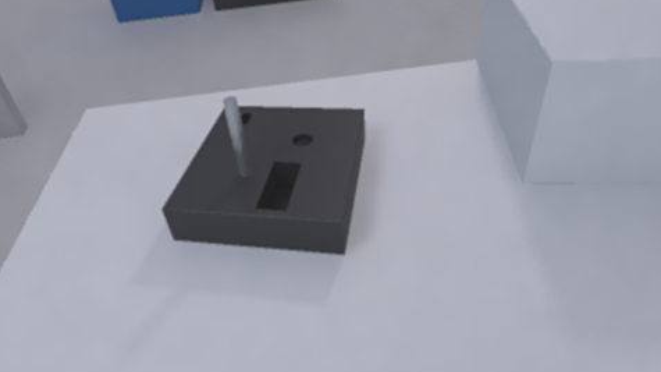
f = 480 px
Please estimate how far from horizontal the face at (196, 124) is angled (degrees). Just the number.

0

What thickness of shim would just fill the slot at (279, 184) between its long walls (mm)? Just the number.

19

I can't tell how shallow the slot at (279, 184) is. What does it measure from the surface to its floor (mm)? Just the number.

23

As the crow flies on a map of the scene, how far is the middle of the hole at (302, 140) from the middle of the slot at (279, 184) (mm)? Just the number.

49

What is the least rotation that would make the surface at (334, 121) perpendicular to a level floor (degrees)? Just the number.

90

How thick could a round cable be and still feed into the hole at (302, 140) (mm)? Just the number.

15

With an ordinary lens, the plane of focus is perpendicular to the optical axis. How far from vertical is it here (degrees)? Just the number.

41

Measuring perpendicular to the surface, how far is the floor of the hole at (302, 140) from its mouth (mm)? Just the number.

5

